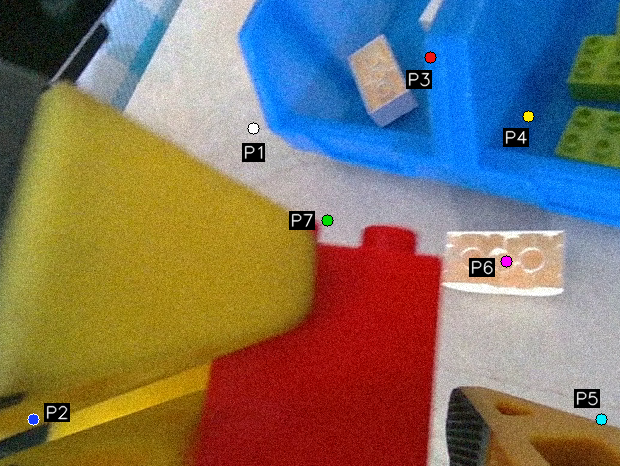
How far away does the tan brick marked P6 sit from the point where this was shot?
About 10.0 inches

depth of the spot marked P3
About 8.7 inches

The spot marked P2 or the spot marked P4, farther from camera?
The spot marked P4

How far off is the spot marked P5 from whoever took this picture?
About 8.7 inches

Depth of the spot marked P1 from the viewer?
About 17.7 inches

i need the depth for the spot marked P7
About 14.3 inches

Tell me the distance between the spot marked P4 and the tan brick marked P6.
About 3.5 inches

